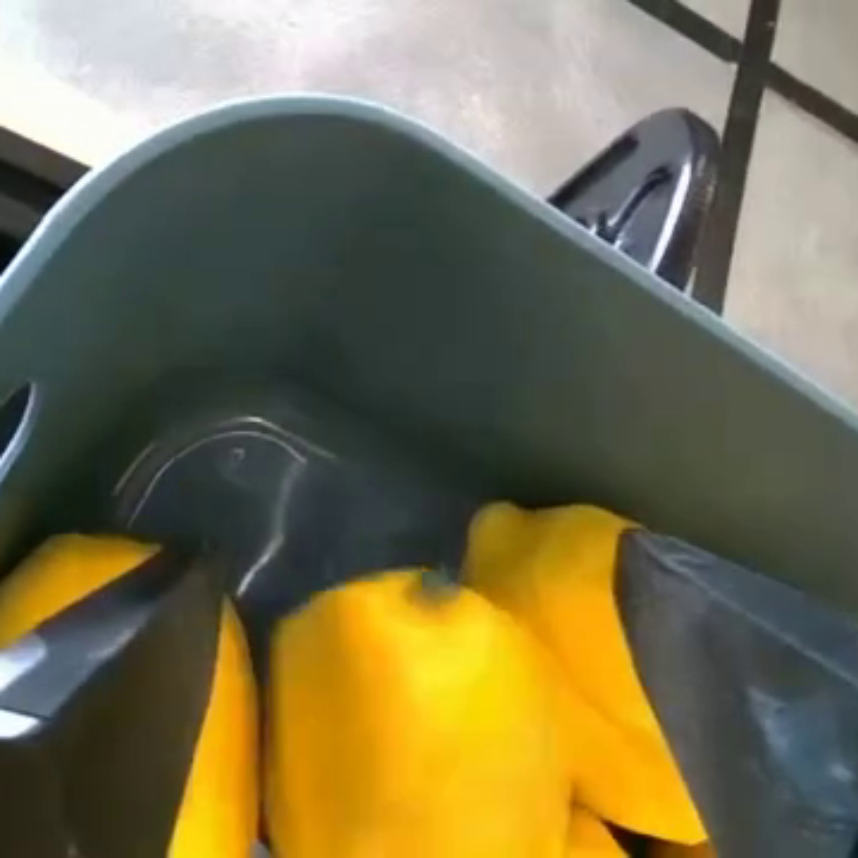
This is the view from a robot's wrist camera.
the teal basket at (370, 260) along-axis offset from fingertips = 2.3 cm
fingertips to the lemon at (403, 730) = 2.4 cm
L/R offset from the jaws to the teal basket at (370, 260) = 0.9 cm to the left
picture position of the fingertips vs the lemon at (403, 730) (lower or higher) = higher
